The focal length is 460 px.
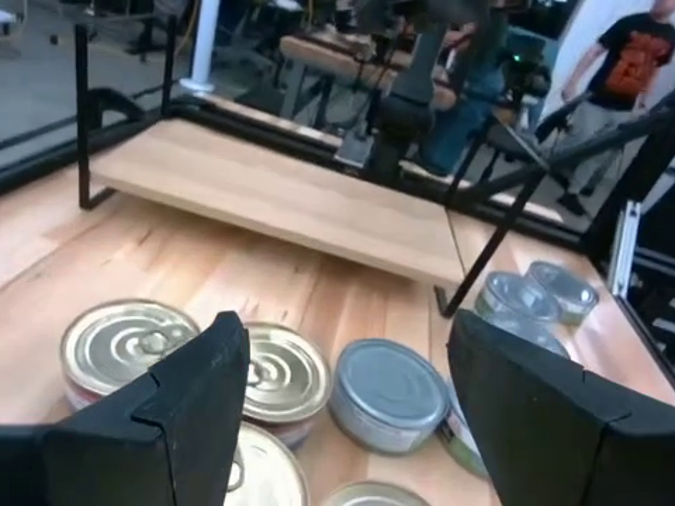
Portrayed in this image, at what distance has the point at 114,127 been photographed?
0.61 m

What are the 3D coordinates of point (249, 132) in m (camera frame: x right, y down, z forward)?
(-0.153, -0.208, 0.780)

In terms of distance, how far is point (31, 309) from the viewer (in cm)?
34.2

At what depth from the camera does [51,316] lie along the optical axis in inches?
13.50

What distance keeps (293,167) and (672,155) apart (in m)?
0.55

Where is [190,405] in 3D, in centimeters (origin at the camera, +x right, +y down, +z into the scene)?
(-2.2, 2.2, 6.5)

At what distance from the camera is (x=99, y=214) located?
0.48 metres

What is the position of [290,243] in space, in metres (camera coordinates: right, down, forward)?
(-0.058, -0.011, 0.550)

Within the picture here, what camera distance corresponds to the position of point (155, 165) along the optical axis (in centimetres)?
49.5

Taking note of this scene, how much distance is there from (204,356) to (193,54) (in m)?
4.03

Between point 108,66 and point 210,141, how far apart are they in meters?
3.26

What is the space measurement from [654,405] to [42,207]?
535 mm

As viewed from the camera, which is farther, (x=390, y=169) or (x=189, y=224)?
(x=390, y=169)

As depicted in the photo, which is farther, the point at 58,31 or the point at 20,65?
the point at 58,31

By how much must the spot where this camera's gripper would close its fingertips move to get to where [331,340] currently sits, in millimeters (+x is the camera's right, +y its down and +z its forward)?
(-9, 62, 315)

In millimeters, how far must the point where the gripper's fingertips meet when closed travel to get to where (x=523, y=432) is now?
45

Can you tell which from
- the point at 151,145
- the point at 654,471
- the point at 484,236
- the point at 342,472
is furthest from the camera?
the point at 484,236

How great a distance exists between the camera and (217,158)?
564mm

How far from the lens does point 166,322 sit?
0.32 m

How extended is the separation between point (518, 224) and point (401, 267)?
1.324 feet

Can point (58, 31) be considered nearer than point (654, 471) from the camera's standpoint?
No

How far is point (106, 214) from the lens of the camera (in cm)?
48.4

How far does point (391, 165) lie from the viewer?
2.479 ft

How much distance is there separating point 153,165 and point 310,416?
34.2 centimetres

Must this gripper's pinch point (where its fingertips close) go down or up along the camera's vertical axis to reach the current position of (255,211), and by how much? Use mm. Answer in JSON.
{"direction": "up", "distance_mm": 64}

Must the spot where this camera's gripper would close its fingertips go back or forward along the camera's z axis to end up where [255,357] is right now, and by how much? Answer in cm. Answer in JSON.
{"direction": "forward", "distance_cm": 20.8}

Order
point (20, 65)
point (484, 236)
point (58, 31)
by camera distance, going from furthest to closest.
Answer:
point (58, 31) > point (20, 65) > point (484, 236)
